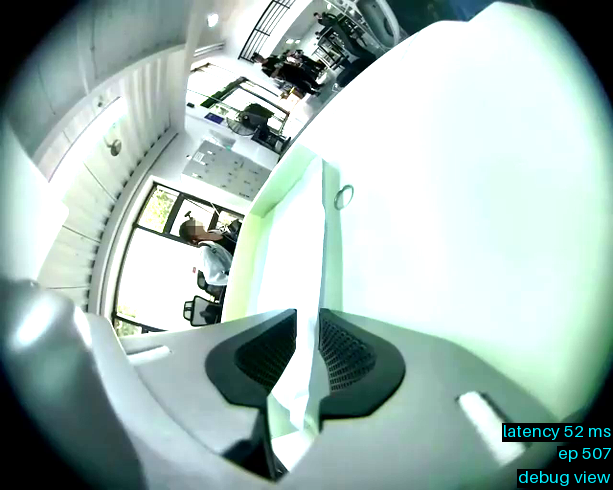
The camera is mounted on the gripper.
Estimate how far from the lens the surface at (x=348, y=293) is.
0.105 m
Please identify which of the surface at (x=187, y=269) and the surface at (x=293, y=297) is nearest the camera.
the surface at (x=293, y=297)
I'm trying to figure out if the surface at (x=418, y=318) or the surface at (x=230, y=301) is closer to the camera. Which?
the surface at (x=418, y=318)
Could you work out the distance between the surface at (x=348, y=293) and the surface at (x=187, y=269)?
2.668 m
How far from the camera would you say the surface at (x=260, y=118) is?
3.028 m
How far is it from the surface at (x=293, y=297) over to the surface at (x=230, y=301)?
0.151 m
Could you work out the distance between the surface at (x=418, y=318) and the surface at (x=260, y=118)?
4.601 m
